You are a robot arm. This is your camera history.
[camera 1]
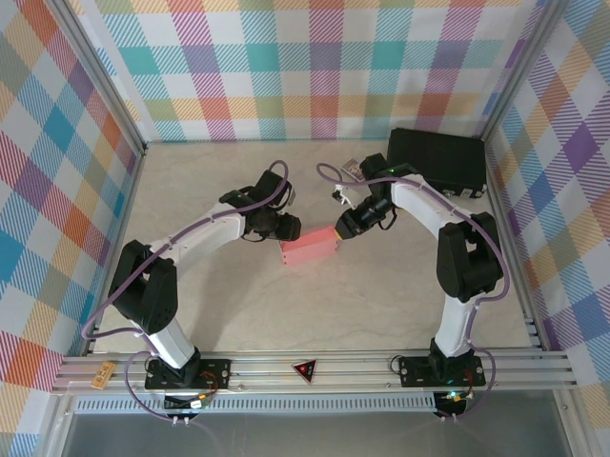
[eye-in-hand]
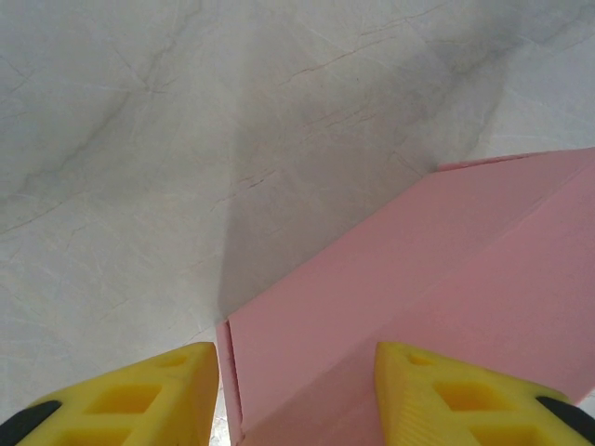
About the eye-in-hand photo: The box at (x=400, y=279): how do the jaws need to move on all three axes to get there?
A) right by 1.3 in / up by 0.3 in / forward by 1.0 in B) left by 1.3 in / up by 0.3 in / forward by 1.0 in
A
